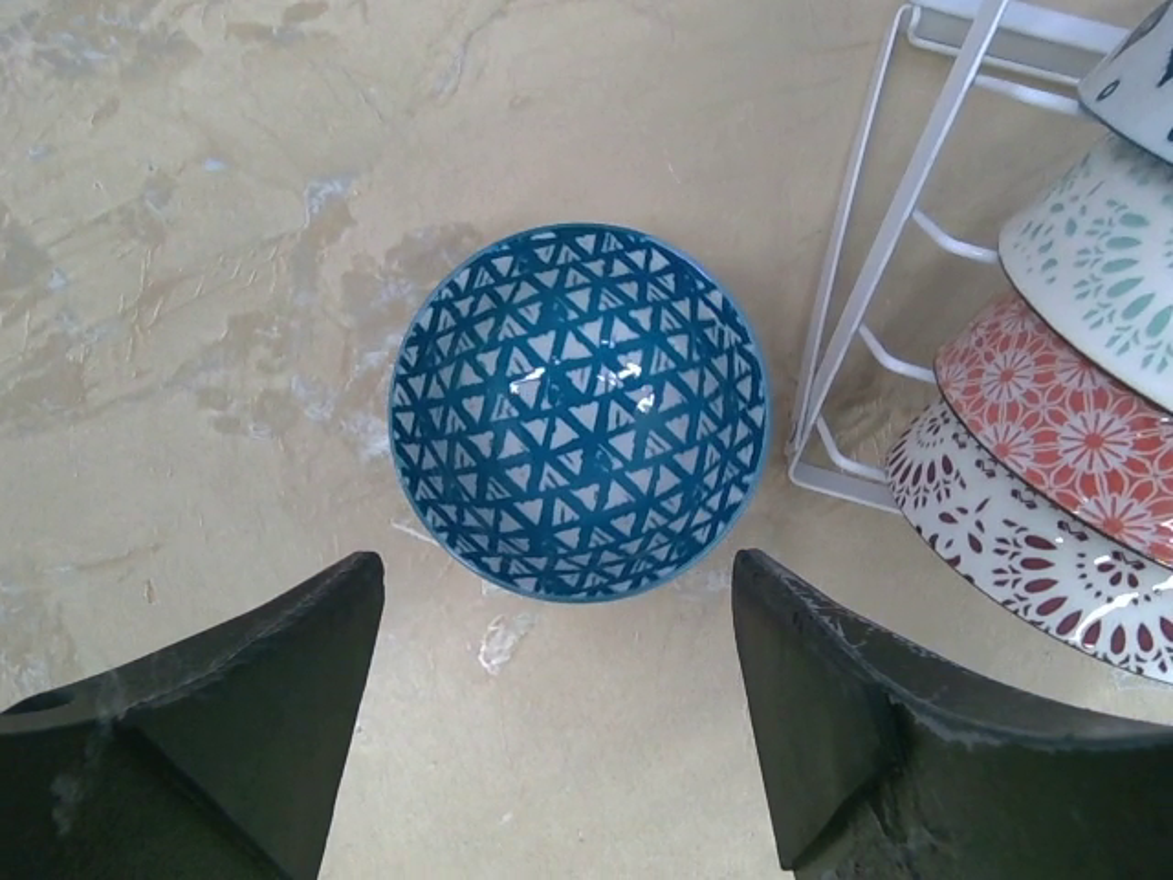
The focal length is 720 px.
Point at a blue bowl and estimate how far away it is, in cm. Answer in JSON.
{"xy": [580, 389], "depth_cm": 26.2}
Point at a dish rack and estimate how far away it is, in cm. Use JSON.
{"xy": [1045, 41], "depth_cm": 27.5}
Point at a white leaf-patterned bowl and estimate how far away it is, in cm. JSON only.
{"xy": [1082, 587], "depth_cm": 16.9}
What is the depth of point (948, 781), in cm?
6.1
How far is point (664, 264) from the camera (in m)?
0.229
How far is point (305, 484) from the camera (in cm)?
27.0
